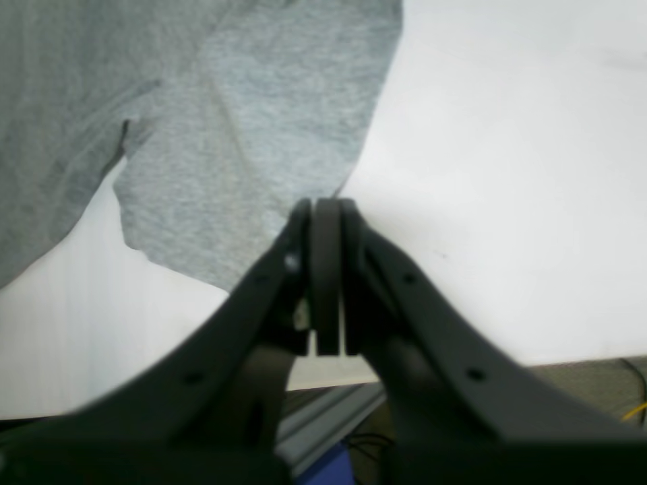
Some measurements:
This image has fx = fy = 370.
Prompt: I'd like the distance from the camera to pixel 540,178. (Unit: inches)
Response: Approximately 5 in.

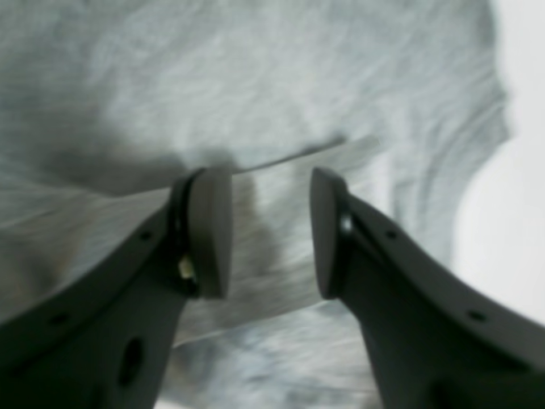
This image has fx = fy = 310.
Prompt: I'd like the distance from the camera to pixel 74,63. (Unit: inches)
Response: Approximately 8 in.

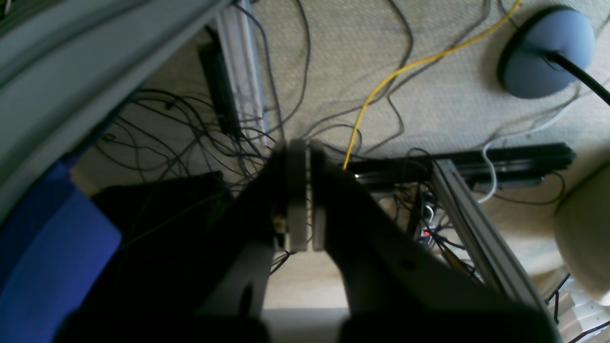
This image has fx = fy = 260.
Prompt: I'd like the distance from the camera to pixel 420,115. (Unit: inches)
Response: Approximately 26 in.

